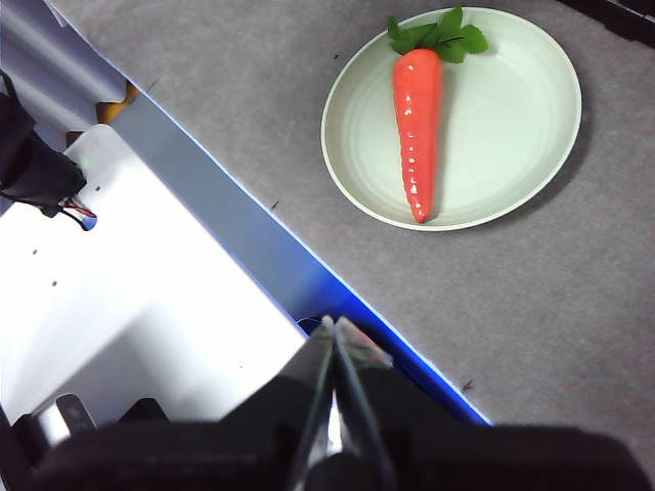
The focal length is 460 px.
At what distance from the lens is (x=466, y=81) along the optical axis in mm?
389

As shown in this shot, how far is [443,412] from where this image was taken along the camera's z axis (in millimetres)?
84

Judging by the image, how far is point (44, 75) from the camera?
3.898ft

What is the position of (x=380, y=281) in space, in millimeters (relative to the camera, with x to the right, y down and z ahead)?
(35, 29, 358)

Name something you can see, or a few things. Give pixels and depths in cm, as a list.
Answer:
- plate (512, 114): 36.7 cm
- carrot (419, 127): 35.8 cm

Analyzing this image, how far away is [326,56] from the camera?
0.441 m

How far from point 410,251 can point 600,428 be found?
16.8 centimetres

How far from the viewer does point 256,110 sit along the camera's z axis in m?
0.444

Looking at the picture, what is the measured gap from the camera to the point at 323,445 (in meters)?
0.112

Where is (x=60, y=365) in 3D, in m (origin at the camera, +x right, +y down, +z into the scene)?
(-0.250, 0.111, 0.422)

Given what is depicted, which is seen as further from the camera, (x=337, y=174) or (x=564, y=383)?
(x=337, y=174)

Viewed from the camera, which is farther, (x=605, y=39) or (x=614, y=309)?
(x=605, y=39)

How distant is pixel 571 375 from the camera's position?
30.1 cm

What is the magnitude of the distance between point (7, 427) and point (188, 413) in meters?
0.127

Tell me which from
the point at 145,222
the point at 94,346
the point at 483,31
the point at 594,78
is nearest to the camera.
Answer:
the point at 594,78

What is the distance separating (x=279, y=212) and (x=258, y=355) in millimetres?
122

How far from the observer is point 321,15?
1.503ft

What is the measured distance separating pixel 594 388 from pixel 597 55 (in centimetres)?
25.3
